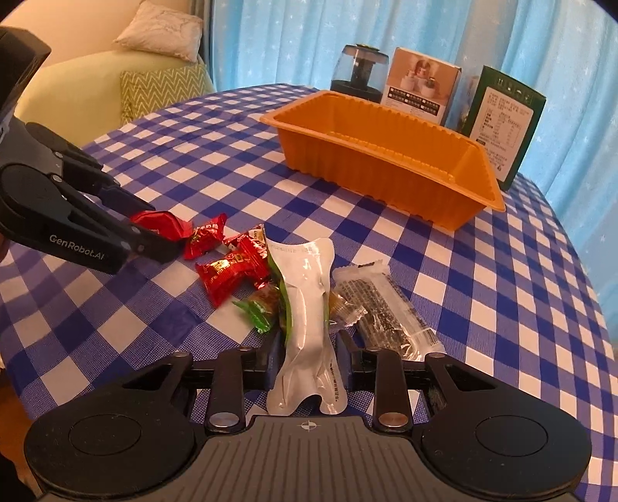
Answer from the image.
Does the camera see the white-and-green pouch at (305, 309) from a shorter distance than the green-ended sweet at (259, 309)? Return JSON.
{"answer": true}

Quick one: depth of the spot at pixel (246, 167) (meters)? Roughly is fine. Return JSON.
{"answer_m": 0.33}

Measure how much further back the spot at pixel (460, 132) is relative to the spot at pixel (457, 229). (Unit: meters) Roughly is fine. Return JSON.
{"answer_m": 0.11}

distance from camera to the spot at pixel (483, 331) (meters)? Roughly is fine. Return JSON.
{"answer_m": 0.20}

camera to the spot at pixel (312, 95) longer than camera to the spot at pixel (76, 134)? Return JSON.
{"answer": false}

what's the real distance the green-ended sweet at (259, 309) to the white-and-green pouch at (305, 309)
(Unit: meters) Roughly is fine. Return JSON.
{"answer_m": 0.04}

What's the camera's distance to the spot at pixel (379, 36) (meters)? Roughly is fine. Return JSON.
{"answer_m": 0.68}

